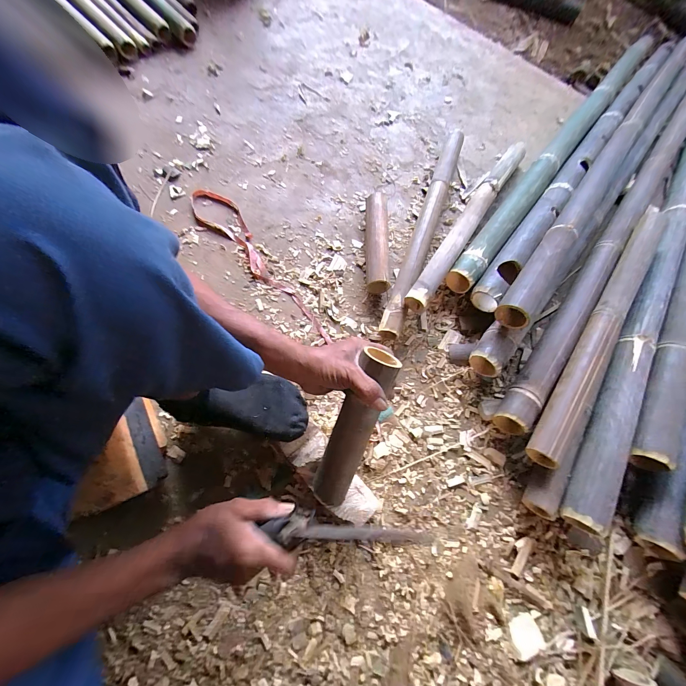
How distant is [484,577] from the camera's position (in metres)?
0.478

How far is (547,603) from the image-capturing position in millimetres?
479

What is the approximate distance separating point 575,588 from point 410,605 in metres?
0.287

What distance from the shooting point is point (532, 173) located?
0.731 meters

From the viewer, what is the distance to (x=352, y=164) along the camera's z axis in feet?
2.538

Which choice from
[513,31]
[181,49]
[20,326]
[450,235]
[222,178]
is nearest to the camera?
[20,326]

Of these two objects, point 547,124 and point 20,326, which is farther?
point 547,124

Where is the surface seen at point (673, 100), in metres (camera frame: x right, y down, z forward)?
(1.052, -0.772, 0.926)

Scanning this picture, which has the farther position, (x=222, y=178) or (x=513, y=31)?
(x=513, y=31)

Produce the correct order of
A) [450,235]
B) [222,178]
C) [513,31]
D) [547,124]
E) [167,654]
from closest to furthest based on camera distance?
1. [167,654]
2. [450,235]
3. [222,178]
4. [547,124]
5. [513,31]

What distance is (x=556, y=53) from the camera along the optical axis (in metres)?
1.325

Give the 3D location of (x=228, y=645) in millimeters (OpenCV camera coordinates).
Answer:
(-171, 452, 435)

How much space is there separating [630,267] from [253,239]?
0.807 meters

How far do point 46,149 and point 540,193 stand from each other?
88.4 cm

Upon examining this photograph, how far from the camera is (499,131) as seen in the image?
2.796 feet

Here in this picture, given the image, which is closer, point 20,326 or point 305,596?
point 20,326

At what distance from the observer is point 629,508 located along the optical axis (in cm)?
51.9

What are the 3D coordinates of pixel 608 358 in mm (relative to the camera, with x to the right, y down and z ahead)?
(527, 31, 577)

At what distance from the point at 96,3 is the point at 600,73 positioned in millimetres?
1879

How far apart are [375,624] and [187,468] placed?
397 mm

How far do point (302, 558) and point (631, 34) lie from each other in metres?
2.613

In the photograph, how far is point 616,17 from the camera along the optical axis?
1425mm

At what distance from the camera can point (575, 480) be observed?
48.0 centimetres
